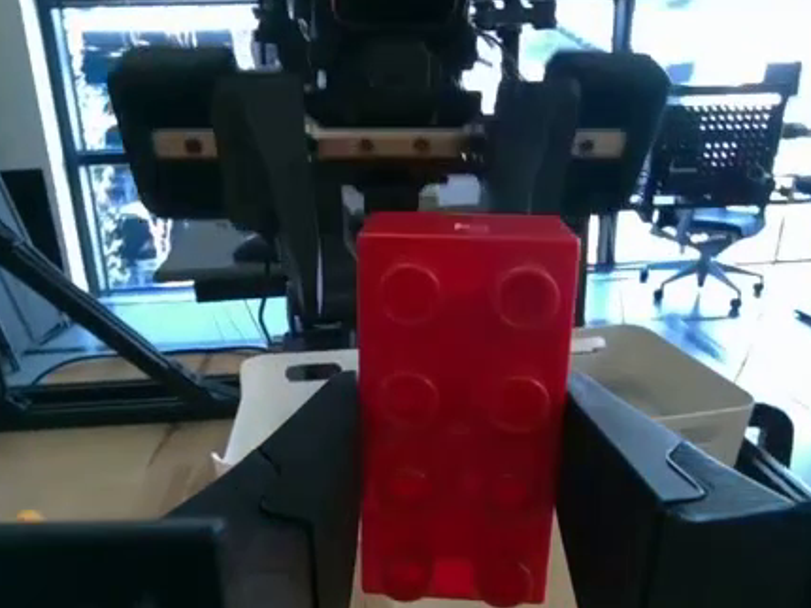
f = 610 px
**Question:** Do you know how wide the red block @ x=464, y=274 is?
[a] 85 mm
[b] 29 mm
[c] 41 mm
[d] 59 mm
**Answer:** b

